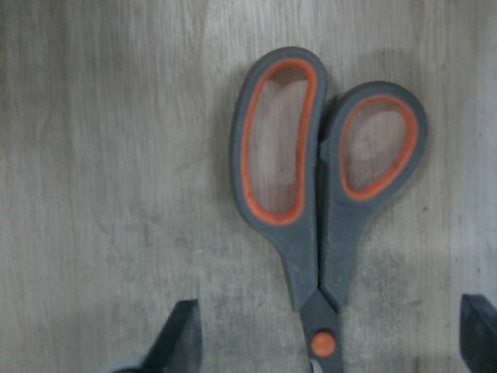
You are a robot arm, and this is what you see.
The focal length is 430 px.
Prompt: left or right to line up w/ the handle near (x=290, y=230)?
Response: Left, as far as I can tell.

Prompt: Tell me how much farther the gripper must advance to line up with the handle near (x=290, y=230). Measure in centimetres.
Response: Roughly 0.8 centimeters.

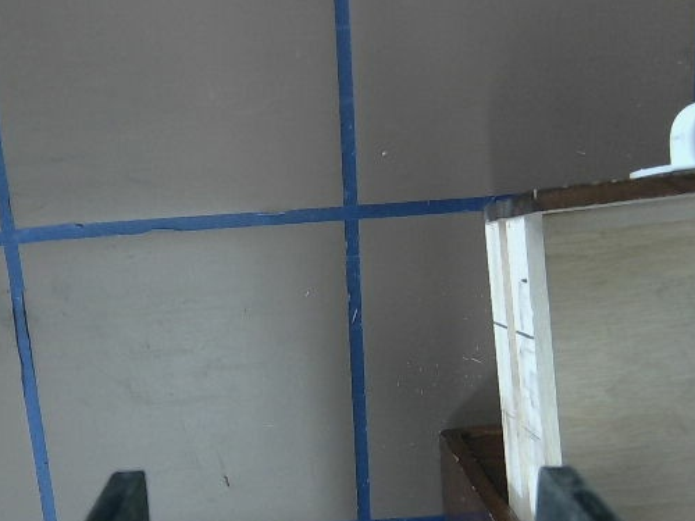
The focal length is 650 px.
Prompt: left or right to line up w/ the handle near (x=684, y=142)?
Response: Right, as far as I can tell.

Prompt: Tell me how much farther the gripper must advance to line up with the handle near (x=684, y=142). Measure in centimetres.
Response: Roughly 16.7 centimeters.

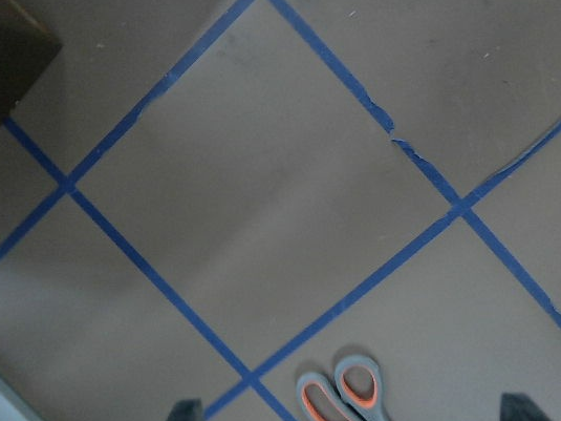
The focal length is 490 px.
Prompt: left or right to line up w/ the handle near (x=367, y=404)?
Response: Right, as far as I can tell.

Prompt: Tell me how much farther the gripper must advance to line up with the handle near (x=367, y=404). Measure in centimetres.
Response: Roughly 25.3 centimeters.

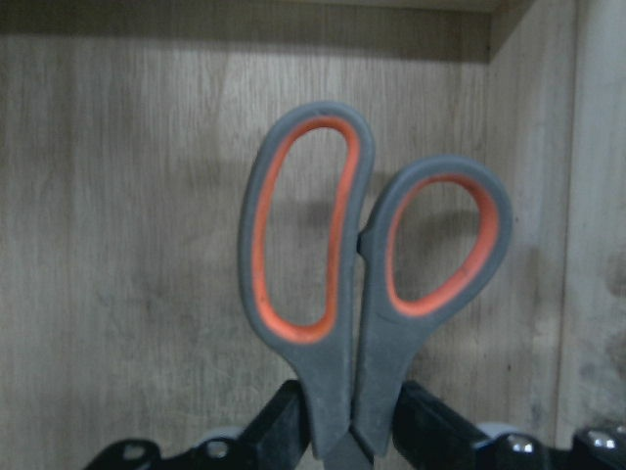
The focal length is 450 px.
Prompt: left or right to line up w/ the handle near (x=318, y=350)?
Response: Left, as far as I can tell.

